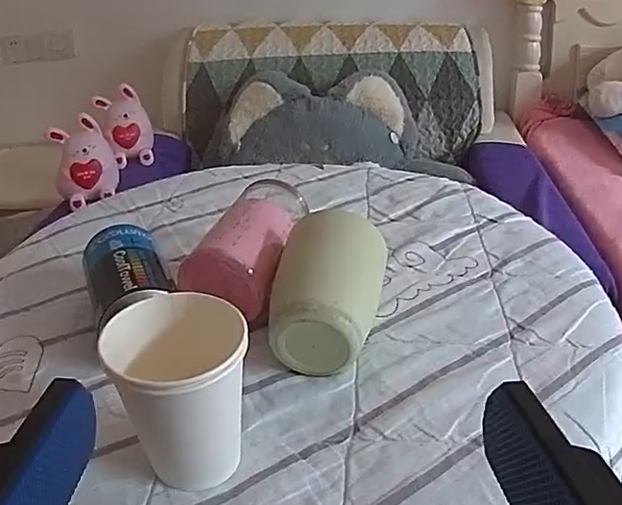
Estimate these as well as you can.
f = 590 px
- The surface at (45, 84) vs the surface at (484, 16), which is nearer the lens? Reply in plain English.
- Comparing how far the surface at (45, 84) and the surface at (484, 16) are from the camera, the nearer is the surface at (484, 16).
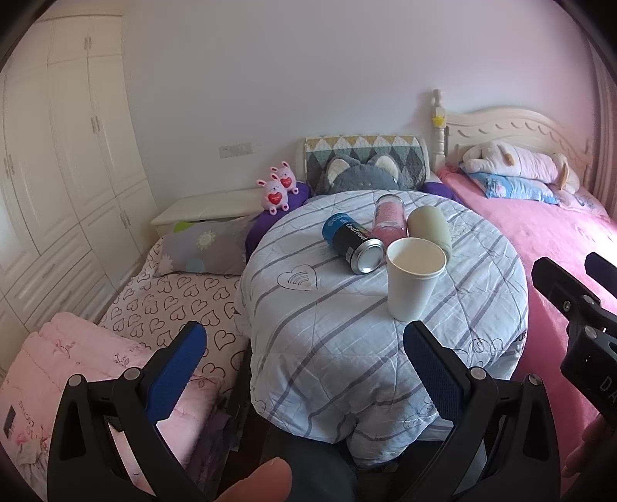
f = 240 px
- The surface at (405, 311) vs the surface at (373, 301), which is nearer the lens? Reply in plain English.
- Comparing how far the surface at (405, 311) and the surface at (373, 301) are from the camera, the nearer is the surface at (405, 311).
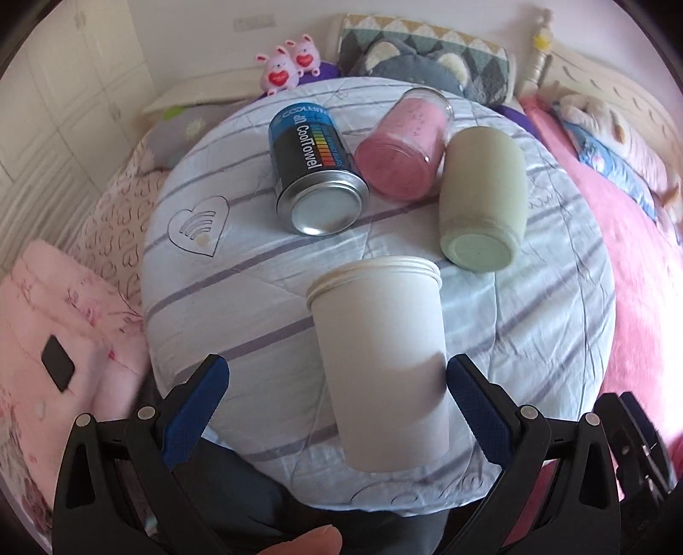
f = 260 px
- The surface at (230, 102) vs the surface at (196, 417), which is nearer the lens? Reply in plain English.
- Comparing how far the surface at (230, 102) and the surface at (196, 417) are from the camera, the nearer is the surface at (196, 417).
